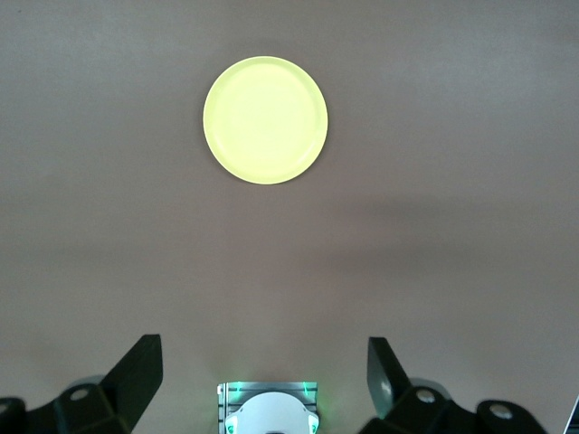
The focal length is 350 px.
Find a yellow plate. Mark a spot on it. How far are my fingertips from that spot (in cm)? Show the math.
Where the fingertips would meet: at (268, 345), depth ≈ 16.4 cm
Yellow plate: at (264, 112), depth ≈ 52.6 cm
Ahead = object depth − fingertip depth = 52.6 − 16.4 = 36.2 cm
Right of the fingertips ≈ -3.0 cm
Down from the fingertips ≈ -21.9 cm
Distance = √(ahead² + right² + down²) = √(36.2² + (-3.0)² + (-21.9)²) = 42.4 cm
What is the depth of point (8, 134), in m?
0.513
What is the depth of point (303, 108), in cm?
52.8
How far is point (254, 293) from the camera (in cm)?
61.7
